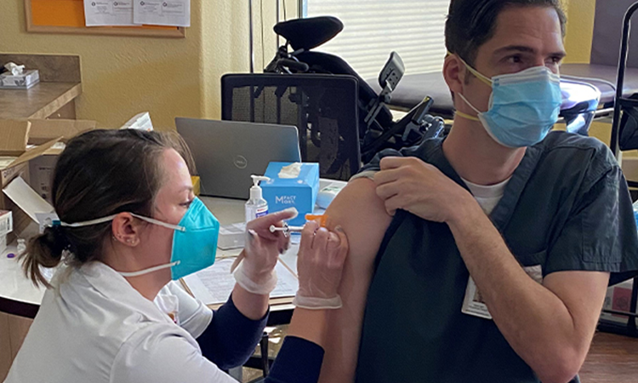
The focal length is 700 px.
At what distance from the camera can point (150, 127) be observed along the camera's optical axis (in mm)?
1990

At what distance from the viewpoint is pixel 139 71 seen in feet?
10.3

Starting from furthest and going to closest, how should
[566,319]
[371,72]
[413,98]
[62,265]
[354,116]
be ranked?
[371,72] > [413,98] > [354,116] > [62,265] > [566,319]

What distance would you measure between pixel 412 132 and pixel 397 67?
0.87ft

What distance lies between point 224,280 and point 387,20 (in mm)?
2939

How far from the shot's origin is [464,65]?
1252 millimetres

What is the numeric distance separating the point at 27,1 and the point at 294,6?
1.26 meters

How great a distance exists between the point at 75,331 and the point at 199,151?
3.60 feet

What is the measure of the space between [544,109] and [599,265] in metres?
0.31

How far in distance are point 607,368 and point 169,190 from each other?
82.0 inches

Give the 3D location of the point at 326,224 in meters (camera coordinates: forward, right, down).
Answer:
(1.24, 0.01, 0.06)

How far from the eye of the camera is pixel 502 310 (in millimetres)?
1060

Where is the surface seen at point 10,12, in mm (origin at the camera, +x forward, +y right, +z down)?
(3109, -1364, -792)

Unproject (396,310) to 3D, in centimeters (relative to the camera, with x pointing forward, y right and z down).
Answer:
(116, 13, 20)

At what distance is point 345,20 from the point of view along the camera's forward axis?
13.3 ft

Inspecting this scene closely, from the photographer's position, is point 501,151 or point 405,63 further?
point 405,63

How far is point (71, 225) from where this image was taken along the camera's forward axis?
121cm

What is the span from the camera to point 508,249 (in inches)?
42.9

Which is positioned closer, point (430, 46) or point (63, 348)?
point (63, 348)

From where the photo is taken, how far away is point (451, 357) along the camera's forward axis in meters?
1.12

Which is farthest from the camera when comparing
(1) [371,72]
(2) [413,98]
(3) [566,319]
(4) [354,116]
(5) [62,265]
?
(1) [371,72]

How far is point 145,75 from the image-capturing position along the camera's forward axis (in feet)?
10.3

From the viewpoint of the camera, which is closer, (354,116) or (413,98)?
(354,116)
